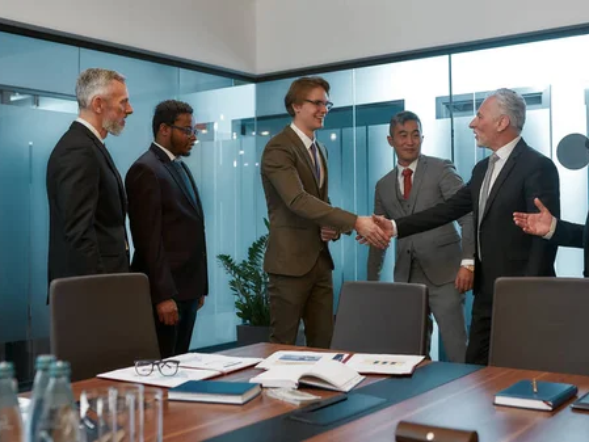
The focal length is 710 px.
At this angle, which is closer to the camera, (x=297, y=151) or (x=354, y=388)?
(x=354, y=388)

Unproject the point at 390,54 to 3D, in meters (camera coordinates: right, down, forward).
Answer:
(0.75, -1.31, 5.58)

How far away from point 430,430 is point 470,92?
4.19 m

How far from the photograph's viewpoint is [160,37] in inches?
215

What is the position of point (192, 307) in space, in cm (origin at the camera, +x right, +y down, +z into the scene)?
(-60, 51, 421)

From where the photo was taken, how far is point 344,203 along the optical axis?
593cm

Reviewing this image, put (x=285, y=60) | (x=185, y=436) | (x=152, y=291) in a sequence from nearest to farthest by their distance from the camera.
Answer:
(x=185, y=436)
(x=152, y=291)
(x=285, y=60)

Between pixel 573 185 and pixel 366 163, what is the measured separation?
5.40 ft

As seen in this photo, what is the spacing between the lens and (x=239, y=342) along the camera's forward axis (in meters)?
5.98

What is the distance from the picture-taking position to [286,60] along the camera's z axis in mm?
6160

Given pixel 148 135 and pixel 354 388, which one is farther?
pixel 148 135

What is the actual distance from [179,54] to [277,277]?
8.06 feet

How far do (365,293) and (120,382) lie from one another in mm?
1213

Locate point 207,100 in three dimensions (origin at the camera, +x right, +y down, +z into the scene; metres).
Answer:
(-0.73, -1.02, 6.05)

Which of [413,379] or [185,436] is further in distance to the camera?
[413,379]

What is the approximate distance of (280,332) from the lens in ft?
12.8

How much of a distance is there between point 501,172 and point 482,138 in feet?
0.96

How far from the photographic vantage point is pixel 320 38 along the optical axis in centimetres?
594

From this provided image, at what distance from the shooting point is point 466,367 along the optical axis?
2.36m

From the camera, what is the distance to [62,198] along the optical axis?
3.29 meters

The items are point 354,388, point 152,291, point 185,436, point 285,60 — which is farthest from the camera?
point 285,60

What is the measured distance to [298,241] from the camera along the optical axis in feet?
13.0

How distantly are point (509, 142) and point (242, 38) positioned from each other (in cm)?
318
